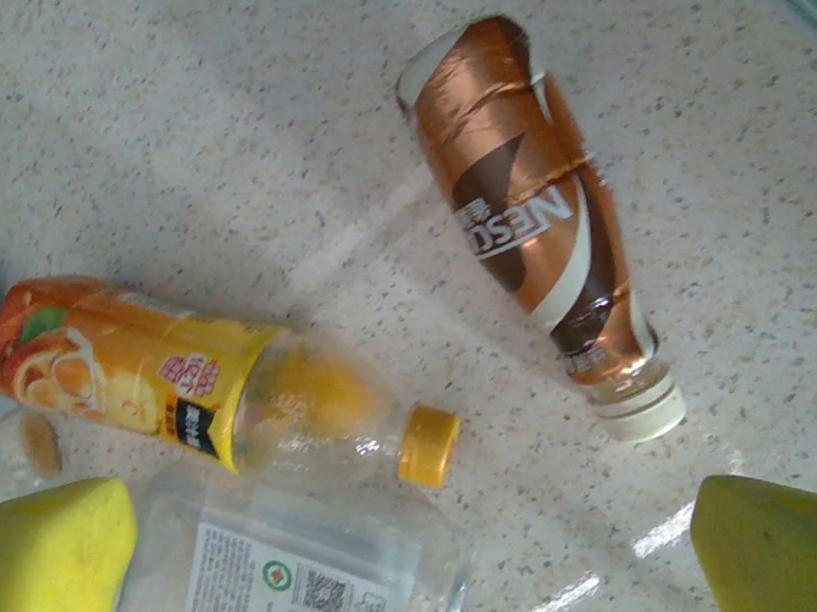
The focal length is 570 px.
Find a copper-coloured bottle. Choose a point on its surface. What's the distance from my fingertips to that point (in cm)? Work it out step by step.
Where the fingertips would meet: pixel (411, 504), depth ≈ 9.3 cm
Copper-coloured bottle: pixel (538, 219), depth ≈ 19.2 cm
Ahead = object depth - fingertip depth = 19.2 - 9.3 = 9.9 cm
Right of the fingertips ≈ 4.5 cm
Down from the fingertips ≈ -6.0 cm
Straight-line distance = sqrt(ahead^2 + right^2 + down^2) = sqrt(9.9^2 + 4.5^2 + (-6.0)^2) = 12.4 cm
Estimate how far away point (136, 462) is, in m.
0.291
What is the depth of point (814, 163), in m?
0.224
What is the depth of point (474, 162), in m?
0.196
